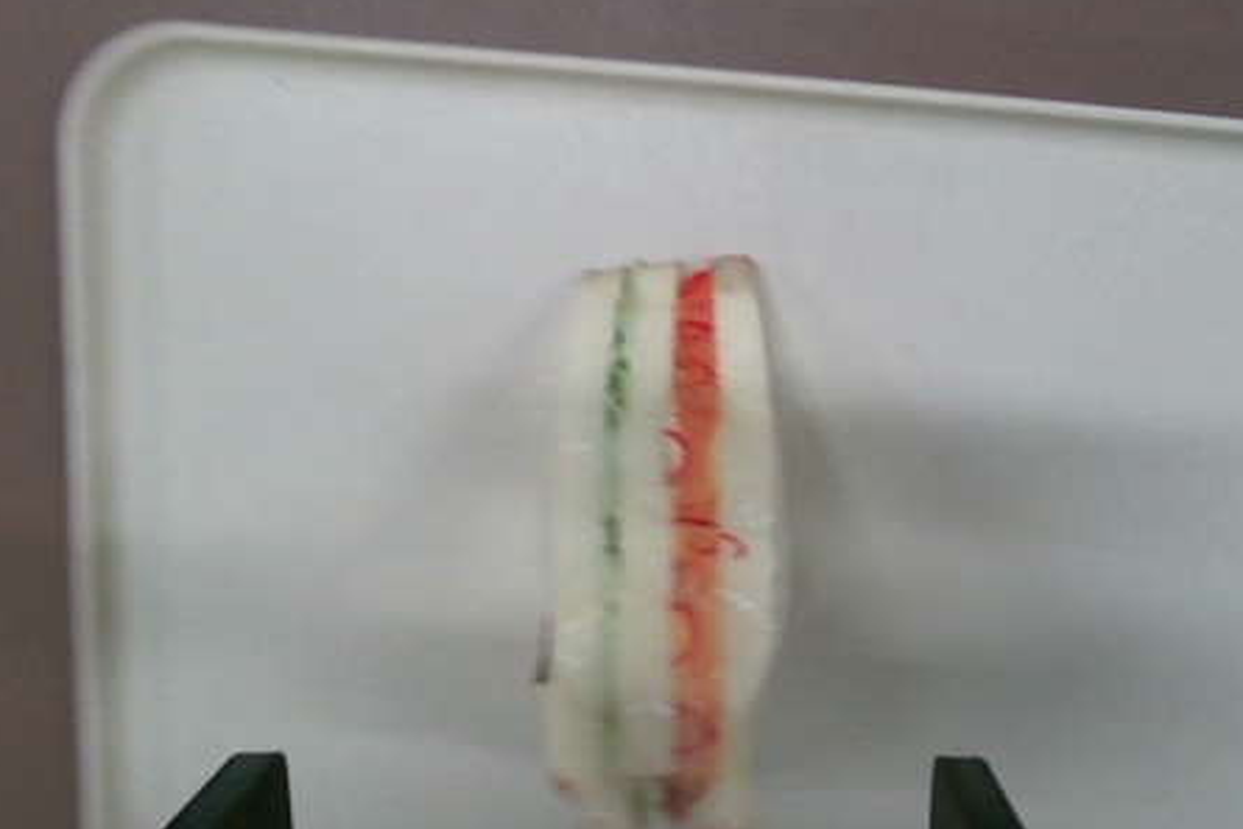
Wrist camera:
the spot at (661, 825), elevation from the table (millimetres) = 98
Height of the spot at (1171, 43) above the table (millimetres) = 0
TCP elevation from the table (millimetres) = 149
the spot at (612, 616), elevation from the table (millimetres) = 79
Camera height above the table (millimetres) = 299
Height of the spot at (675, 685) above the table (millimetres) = 86
